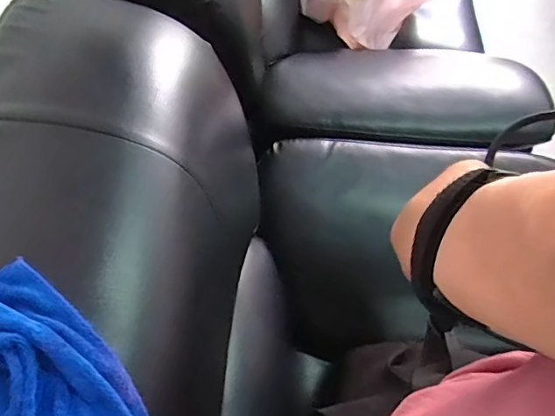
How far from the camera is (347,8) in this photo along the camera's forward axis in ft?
4.024

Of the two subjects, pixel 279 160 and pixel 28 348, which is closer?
pixel 28 348

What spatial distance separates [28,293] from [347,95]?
2.711 ft

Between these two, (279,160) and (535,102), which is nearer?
(279,160)

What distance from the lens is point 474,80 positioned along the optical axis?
1108 millimetres

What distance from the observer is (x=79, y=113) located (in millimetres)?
469

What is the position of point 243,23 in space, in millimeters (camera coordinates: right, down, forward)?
(-62, -341, 892)

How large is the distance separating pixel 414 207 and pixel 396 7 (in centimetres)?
112.6

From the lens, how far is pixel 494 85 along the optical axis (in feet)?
3.605

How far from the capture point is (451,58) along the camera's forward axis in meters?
1.148

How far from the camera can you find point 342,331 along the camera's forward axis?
88.2cm

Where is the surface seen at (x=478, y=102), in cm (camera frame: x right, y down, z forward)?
(41.8, -22.0, 103.4)

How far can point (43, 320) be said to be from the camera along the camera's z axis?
36.5 cm

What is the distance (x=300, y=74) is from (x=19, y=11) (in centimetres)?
63.3

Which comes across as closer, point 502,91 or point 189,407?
point 189,407

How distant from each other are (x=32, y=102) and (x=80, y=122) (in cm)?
5.0

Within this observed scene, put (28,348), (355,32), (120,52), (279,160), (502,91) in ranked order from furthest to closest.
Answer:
(355,32)
(502,91)
(279,160)
(120,52)
(28,348)

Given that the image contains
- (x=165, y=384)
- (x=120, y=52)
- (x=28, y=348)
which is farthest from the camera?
(x=165, y=384)

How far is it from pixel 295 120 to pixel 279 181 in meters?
0.141

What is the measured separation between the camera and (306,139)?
3.099 ft

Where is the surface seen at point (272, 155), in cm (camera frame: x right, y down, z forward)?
(-0.9, -10.0, 92.9)

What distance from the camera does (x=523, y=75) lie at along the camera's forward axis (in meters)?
1.111

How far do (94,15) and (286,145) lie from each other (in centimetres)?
45.0
